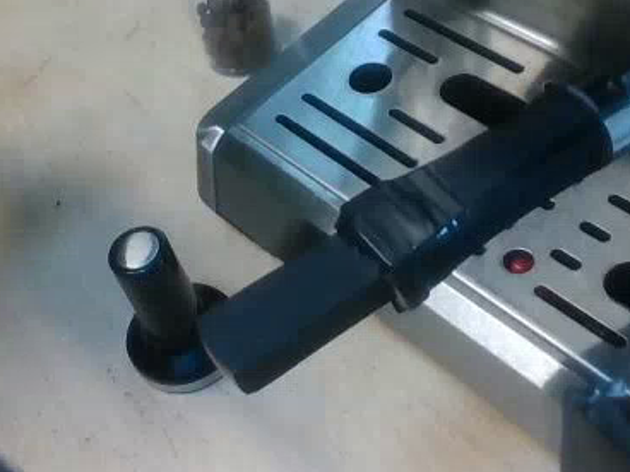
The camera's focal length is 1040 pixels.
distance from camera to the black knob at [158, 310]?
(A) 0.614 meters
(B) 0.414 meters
B
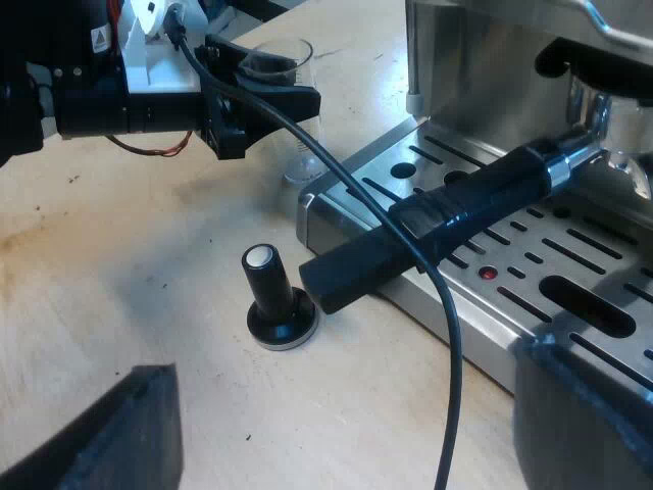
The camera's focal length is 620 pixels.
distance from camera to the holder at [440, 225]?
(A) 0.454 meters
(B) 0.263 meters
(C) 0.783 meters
B
